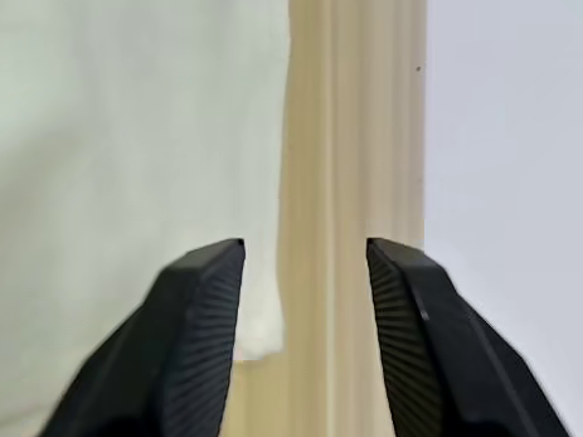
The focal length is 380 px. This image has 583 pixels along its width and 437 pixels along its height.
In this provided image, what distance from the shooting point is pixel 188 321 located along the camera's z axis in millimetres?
61

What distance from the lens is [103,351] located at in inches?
2.34

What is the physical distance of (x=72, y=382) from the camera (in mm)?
58

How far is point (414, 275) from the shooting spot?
2.80 inches
